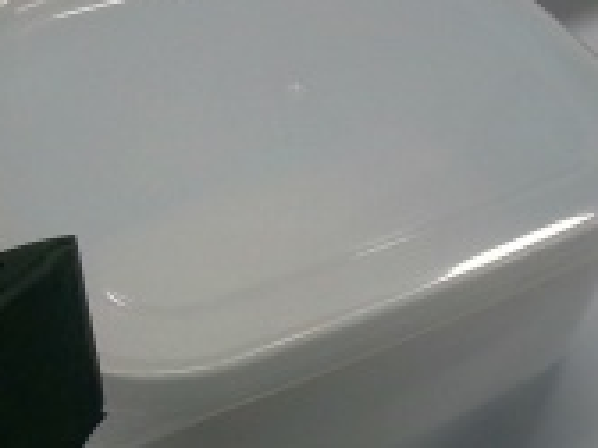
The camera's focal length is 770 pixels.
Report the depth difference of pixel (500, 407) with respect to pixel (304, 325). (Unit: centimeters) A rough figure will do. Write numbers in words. Five centimetres
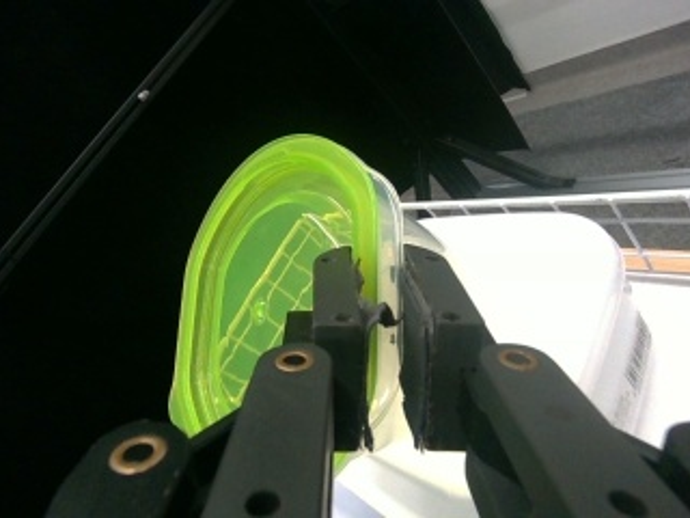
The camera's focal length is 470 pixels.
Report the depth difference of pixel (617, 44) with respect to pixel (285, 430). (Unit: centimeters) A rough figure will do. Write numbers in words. One hundred forty-eight centimetres
